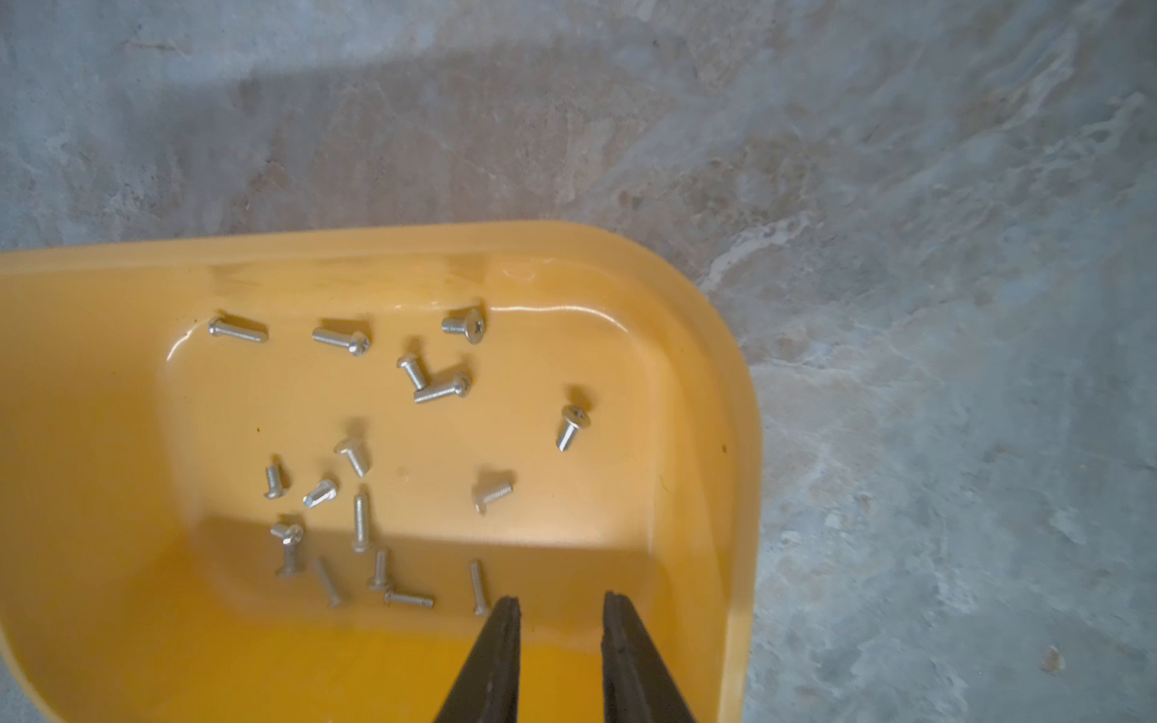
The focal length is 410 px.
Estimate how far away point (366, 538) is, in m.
0.181
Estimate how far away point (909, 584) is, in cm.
15.3
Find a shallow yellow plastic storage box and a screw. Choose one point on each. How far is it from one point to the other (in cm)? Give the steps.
Shallow yellow plastic storage box: at (154, 623), depth ≈ 17.5 cm
Screw: at (355, 342), depth ≈ 15.9 cm
Gap across the image ≈ 14.7 cm
Depth gap = 17.5 − 15.9 = 1.6 cm
Distance = √(gap across the image² + depth gap²) = √(14.7² + 1.6²) = 14.8 cm
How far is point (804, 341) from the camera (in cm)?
14.2
